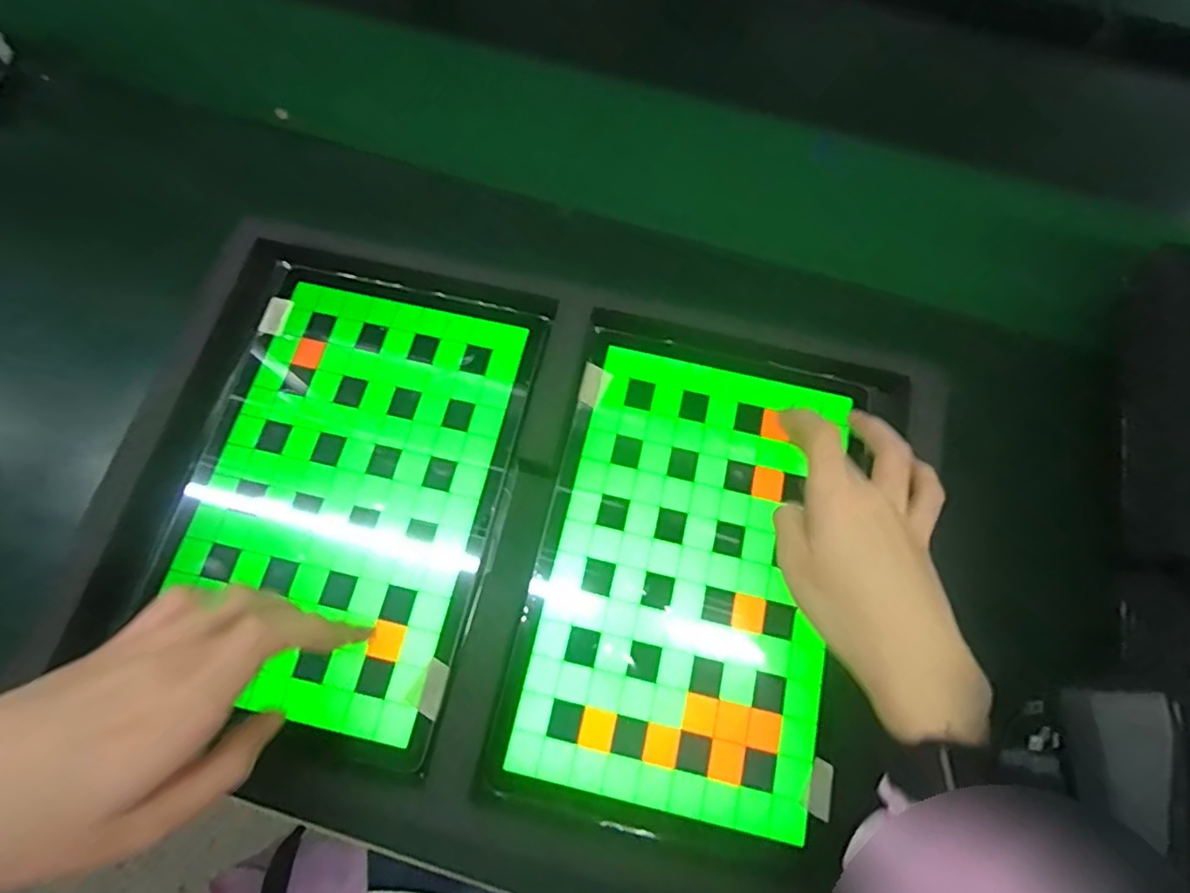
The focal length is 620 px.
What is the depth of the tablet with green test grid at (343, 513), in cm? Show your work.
Endpoints: (391, 264), (244, 711)
Physical span ≈ 25.7 cm
Span in the image = √((391 − 244)² + (711 − 264)²) = 471 px
Distance from the camera = focal length × physical span ÷ span in the image = 620 × 25.7 ÷ 471 = 33.8 cm
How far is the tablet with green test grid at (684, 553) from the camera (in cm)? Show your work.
Endpoints: (746, 348), (660, 813)
Physical span ≈ 25.6 cm
Span in the image = √((746 − 660)² + (813 − 348)²) = 473 px
Distance from the camera = focal length × physical span ÷ span in the image = 620 × 25.6 ÷ 473 = 33.6 cm
